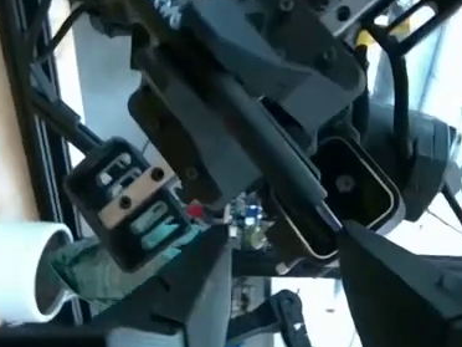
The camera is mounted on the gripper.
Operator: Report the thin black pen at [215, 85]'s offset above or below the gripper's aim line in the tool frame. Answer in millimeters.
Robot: 37 millimeters up
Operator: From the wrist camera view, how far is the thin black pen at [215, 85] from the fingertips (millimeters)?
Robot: 47 millimeters
